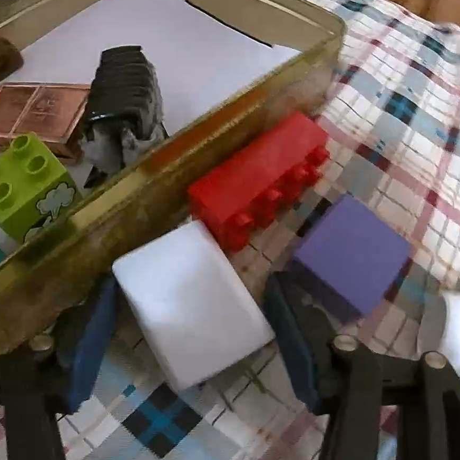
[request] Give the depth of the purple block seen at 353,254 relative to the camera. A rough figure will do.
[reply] 108 mm
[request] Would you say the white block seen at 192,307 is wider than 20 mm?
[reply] yep
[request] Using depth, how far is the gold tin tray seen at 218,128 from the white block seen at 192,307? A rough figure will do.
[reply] 61 mm
